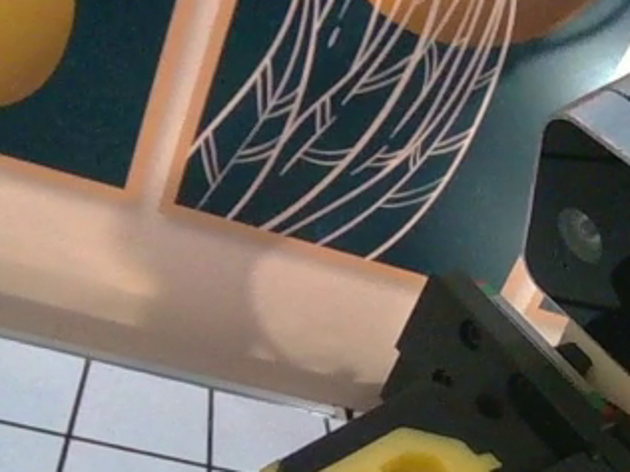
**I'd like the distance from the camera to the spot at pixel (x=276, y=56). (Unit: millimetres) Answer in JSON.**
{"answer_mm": 619}

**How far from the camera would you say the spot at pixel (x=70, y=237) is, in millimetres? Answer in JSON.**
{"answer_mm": 664}

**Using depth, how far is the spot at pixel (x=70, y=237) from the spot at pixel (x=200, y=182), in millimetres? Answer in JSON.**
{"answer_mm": 120}

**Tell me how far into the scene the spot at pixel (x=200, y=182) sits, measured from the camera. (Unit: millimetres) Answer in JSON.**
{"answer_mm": 657}

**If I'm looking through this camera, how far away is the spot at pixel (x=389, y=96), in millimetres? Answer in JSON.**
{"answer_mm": 642}

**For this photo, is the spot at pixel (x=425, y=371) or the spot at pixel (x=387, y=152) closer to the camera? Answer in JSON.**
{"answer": "spot at pixel (x=425, y=371)"}

